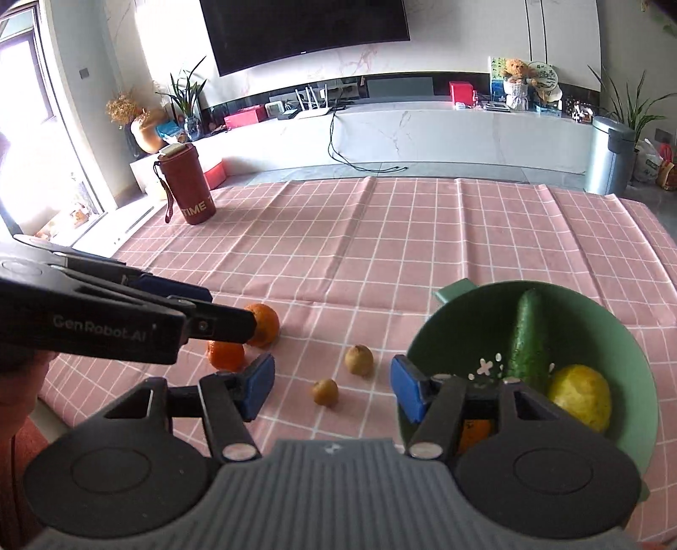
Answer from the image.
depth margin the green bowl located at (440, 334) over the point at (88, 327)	0.141 m
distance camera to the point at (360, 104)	1.650 m
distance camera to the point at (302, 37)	1.380 m
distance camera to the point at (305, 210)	0.541 m
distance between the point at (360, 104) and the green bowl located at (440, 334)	1.806 m
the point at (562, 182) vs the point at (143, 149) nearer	the point at (562, 182)
